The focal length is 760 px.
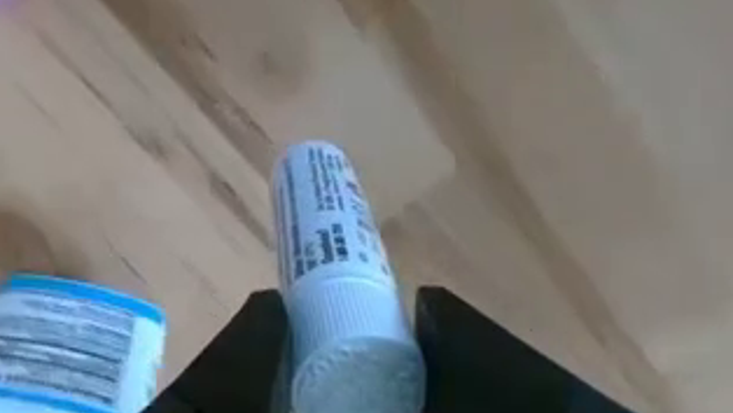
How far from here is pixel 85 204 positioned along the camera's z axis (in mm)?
201

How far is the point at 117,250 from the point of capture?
20.9cm

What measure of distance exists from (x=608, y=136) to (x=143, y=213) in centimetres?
13.3

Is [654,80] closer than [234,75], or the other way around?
[234,75]

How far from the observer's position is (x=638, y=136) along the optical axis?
0.733 ft

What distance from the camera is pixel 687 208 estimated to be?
0.237 metres

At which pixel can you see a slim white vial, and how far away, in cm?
(334, 276), 10.4 cm

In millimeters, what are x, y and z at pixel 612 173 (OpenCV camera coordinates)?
(70, -10, 227)

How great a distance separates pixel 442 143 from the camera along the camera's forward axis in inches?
8.38

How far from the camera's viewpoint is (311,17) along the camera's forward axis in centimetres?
19.1

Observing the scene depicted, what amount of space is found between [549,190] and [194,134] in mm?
103

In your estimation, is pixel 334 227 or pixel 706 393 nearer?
pixel 334 227

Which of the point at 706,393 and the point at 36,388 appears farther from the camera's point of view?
the point at 706,393

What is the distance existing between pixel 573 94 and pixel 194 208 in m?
0.109

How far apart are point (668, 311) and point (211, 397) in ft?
0.702

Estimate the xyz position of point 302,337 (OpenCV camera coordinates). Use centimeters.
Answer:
(-0.8, 1.6, 9.6)

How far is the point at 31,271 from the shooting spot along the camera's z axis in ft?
0.677

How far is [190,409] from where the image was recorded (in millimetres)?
69
